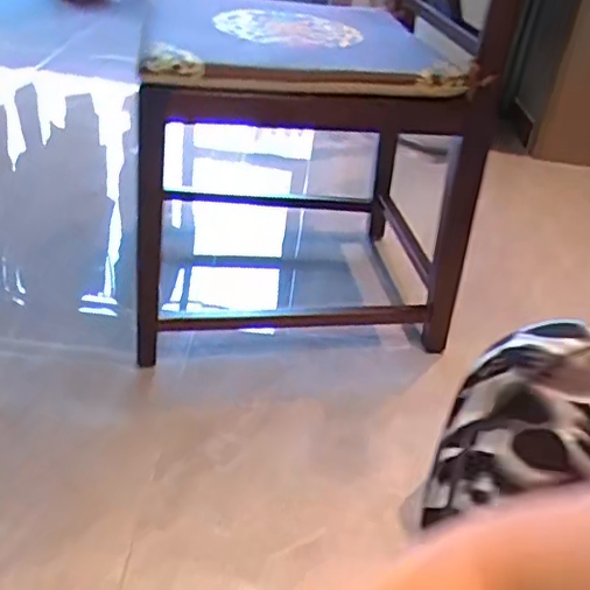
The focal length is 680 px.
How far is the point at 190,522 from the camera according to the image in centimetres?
84.0

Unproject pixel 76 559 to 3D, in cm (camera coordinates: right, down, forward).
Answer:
(-25.3, 30.5, 79.4)

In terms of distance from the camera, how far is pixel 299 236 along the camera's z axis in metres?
1.512

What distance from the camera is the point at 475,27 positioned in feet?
3.396

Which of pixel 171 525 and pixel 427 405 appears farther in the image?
pixel 427 405

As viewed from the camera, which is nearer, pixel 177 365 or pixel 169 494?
pixel 169 494

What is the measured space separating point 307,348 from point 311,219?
39.0cm

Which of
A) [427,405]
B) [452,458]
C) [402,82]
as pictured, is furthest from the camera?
[427,405]

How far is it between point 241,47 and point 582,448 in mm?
803

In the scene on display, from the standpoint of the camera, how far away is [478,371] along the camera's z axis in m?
0.471

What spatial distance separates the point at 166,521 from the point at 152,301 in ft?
1.108

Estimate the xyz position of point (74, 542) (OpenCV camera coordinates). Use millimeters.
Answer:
(-261, 293, 810)

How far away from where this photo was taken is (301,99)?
34.94 inches

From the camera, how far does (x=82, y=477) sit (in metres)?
0.880

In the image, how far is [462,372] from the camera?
1.107 m

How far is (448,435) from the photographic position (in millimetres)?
473

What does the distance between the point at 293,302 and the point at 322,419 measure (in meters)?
0.602

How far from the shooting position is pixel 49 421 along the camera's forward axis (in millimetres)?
942

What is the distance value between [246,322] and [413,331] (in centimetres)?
31.7

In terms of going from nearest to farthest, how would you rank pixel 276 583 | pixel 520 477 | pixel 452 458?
pixel 520 477 → pixel 452 458 → pixel 276 583

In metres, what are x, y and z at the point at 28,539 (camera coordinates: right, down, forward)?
(-0.314, 0.288, 0.808)

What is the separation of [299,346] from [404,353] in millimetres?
185

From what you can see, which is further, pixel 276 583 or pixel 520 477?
pixel 276 583
